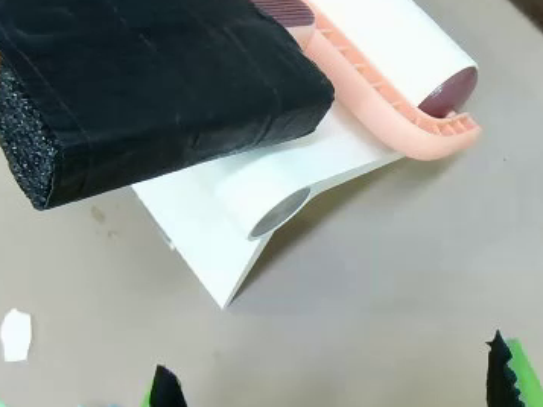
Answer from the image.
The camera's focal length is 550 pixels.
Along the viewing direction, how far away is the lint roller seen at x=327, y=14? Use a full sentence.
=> The photo places the lint roller seen at x=327, y=14 at a depth of 188 mm.
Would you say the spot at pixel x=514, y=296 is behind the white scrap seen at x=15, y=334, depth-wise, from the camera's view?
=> no
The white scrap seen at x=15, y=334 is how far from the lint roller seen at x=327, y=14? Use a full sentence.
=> A straight line from the lint roller seen at x=327, y=14 to the white scrap seen at x=15, y=334 would be 227 mm long.
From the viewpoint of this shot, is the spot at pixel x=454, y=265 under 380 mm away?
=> yes
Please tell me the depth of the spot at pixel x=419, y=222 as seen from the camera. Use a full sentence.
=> The spot at pixel x=419, y=222 lies at roughly 236 mm from the camera.
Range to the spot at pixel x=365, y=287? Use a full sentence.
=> The camera sees the spot at pixel x=365, y=287 at a depth of 237 mm.
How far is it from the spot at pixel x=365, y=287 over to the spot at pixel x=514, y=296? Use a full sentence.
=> The segment joining the spot at pixel x=365, y=287 and the spot at pixel x=514, y=296 has a length of 67 mm.
